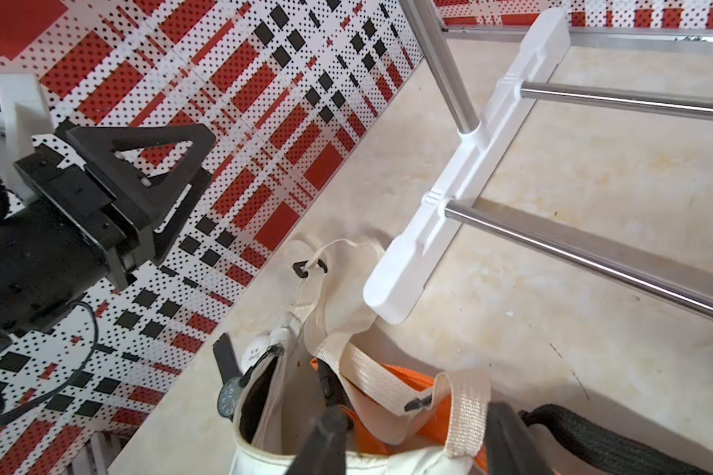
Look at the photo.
- Exercise: find the lateral displacement from the fingertips to the cream strap. I need it in cm.
- Left: 1.6 centimeters
- how far is the cream strap in front of gripper along the direction its pointing
I need it in cm.
- 15.5 centimeters
